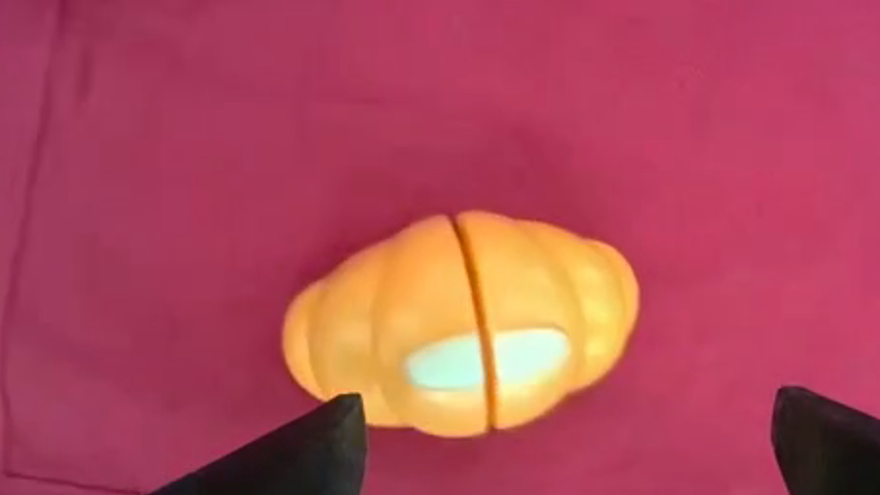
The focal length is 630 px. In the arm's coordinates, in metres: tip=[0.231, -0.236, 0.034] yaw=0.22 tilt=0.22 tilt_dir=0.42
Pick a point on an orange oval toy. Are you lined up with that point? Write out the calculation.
Orange oval toy: pixel (463, 323)
Where the gripper would land: (548, 388)
Gap right in the image ≈ -0.016 m
Gap up in the image ≈ 0.015 m
Image right, in the arm's axes = (cos(yaw), sin(yaw)) = (cos(0.22), sin(0.22)) = (0.976, 0.218)
Image up, in the arm's axes = (-sin(yaw), cos(yaw)) = (-0.218, 0.976)
Move = gap right * image right + gap up * image up = -0.016 * (0.976, 0.218) + 0.015 * (-0.218, 0.976) = (-0.019, 0.011) m
New position = tip + move = (0.231, -0.236) + (-0.019, 0.011) = (0.212, -0.225) m
Length of the move = sqrt((-0.019)^2 + 0.011^2) = 0.022 m
Lined up (within 0.02 m)? 0.022 >= 0.02, so no
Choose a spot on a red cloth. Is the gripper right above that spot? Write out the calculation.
Red cloth: pixel (814, 129)
Where the gripper would land: (548, 388)
Gap right in the image ≈ 0.076 m
Gap up in the image ≈ 0.047 m
Image right, in the arm's axes = (cos(yaw), sin(yaw)) = (cos(0.22), sin(0.22)) = (0.976, 0.218)
Image up, in the arm's axes = (-sin(yaw), cos(yaw)) = (-0.218, 0.976)
Move = gap right * image right + gap up * image up = 0.076 * (0.976, 0.218) + 0.047 * (-0.218, 0.976) = (0.064, 0.062) m
New position = tip + move = (0.231, -0.236) + (0.064, 0.062) = (0.295, -0.174) m
Length of the move = sqrt(0.064^2 + 0.062^2) = 0.089 m
Lined up (within 0.02 m)? 0.089 >= 0.02, so no
